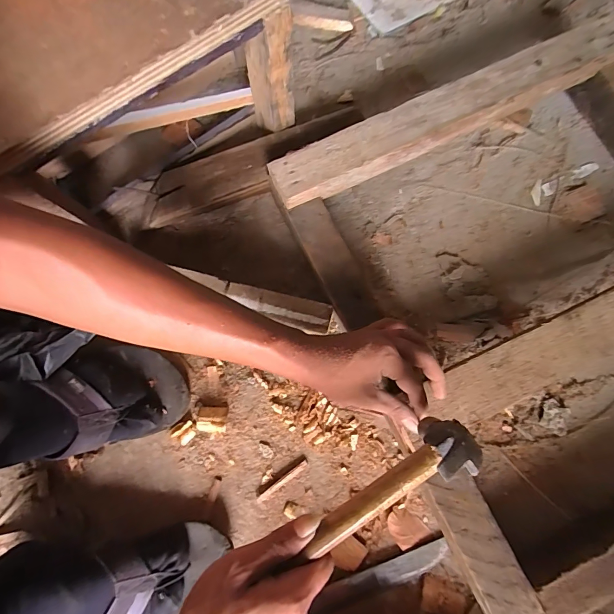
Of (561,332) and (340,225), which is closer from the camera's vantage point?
(561,332)

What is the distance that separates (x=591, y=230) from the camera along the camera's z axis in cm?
49.7

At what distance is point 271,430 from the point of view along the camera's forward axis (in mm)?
451

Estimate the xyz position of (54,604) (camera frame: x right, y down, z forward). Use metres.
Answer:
(-0.243, 0.287, 0.355)

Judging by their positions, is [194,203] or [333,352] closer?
[333,352]

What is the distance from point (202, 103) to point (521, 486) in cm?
59.4

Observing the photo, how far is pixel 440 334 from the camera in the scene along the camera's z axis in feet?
1.55

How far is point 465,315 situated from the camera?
47.2 centimetres

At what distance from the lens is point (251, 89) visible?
0.48 metres

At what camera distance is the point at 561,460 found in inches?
17.26

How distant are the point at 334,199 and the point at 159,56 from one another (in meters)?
0.27

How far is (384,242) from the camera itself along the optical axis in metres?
0.50

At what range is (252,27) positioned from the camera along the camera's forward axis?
1.111 feet

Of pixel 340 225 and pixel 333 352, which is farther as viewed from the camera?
pixel 340 225

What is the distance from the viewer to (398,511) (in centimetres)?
42.2

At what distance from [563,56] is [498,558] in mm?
593

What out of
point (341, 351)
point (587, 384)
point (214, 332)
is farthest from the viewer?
point (587, 384)

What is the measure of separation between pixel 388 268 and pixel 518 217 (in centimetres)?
19.5

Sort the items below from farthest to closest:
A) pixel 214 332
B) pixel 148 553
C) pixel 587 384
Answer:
1. pixel 587 384
2. pixel 148 553
3. pixel 214 332

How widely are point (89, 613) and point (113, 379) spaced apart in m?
0.23

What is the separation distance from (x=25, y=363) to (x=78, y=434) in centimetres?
9.8

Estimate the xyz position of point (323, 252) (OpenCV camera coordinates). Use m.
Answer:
(0.020, -0.065, 0.444)

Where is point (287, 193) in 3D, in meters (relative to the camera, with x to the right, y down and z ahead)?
(-0.023, -0.134, 0.435)
